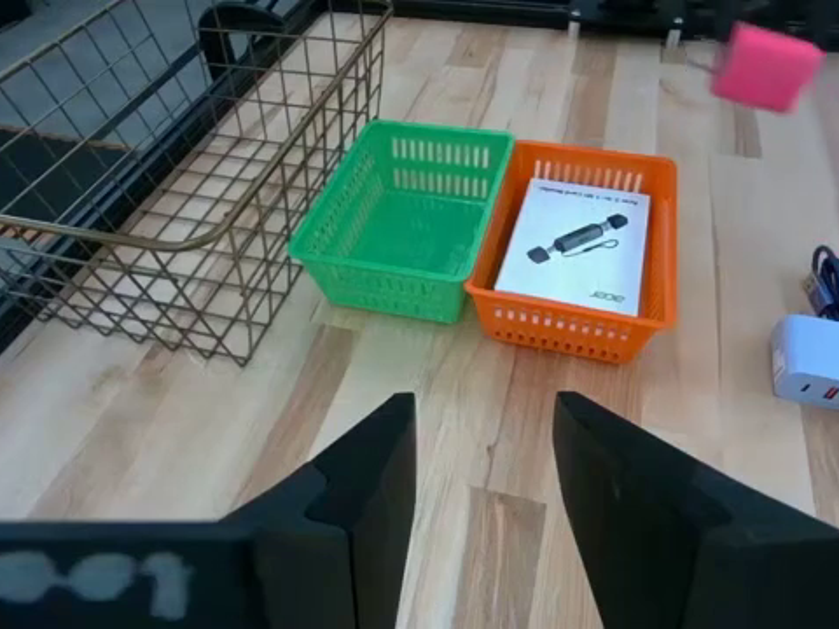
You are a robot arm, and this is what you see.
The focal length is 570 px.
the small white charger distance from fingertips: 0.296 metres.
